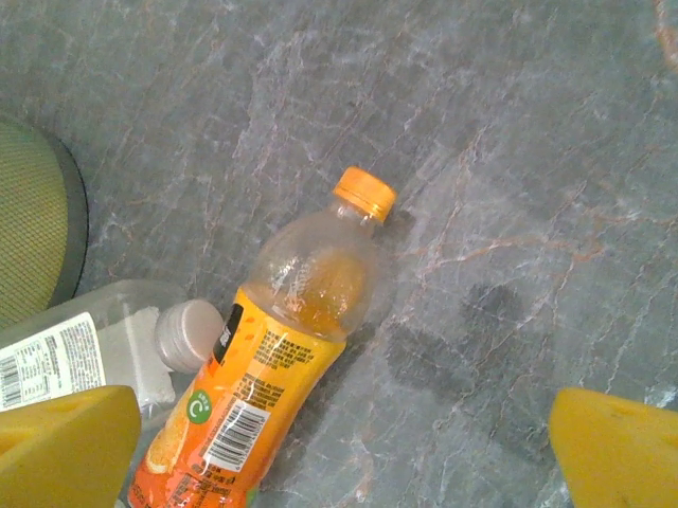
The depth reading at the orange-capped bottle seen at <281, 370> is 19.3 cm.
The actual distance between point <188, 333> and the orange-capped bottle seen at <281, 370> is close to 6.6 cm.
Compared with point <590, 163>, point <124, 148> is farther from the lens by 10.5 cm.
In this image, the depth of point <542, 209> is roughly 21.6 cm.
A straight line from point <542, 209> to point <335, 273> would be 11.5 cm long.
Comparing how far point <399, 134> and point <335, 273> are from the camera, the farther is point <399, 134>.
